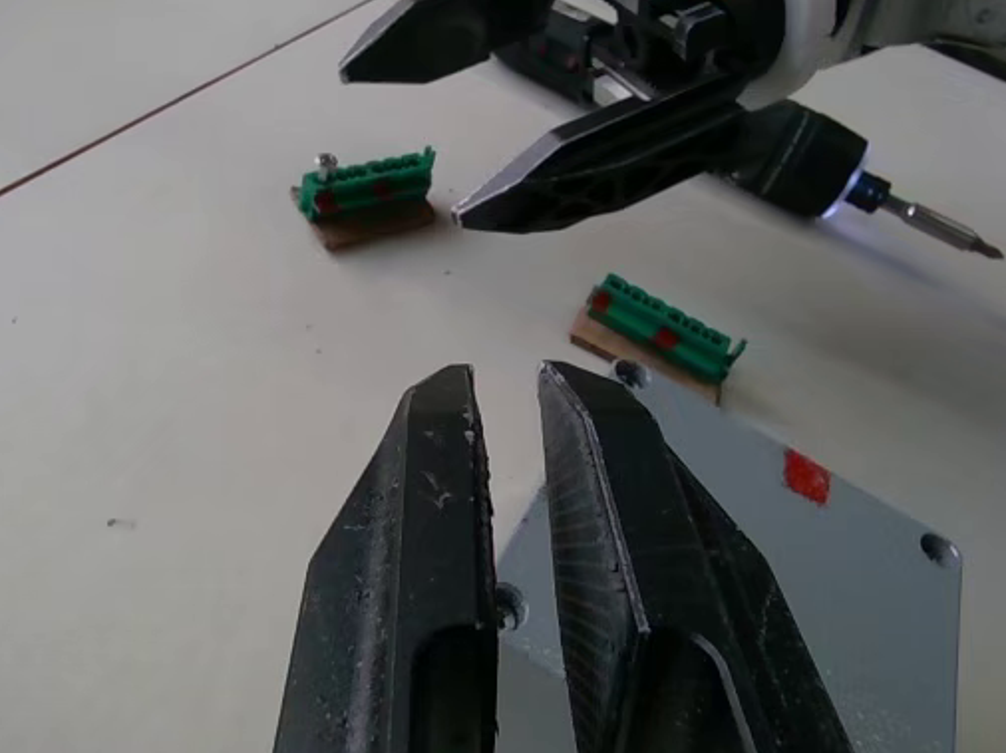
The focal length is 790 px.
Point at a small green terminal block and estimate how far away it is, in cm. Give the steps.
Pixel: (639, 316)
Edge pixels: (593, 294), (733, 365)
Apparent size = √((733 − 593)² + (365 − 294)²) = 157 px
True size ≈ 4.9 cm
Distance = focal length × true size ÷ apparent size = 790 × 4.9 ÷ 157 = 24.7 cm
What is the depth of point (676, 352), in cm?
24.1
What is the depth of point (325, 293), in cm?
23.9
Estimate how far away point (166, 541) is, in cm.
17.5
